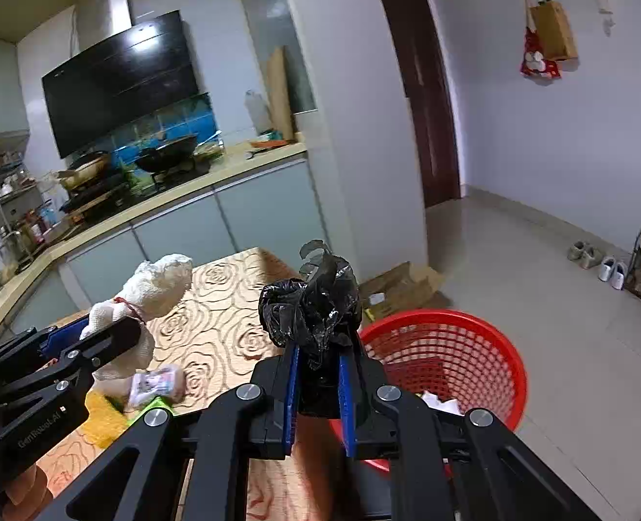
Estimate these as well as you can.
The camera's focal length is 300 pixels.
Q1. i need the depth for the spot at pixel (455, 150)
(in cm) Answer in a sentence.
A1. It's about 205.8 centimetres away.

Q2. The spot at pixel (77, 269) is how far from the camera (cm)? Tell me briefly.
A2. Looks like 95.2 centimetres.

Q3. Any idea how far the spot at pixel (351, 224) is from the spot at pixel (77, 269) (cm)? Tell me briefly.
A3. 113.8 centimetres or so.

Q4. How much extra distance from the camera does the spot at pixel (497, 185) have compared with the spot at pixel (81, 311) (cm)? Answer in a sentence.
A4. The spot at pixel (497, 185) is farther by 133.5 centimetres.

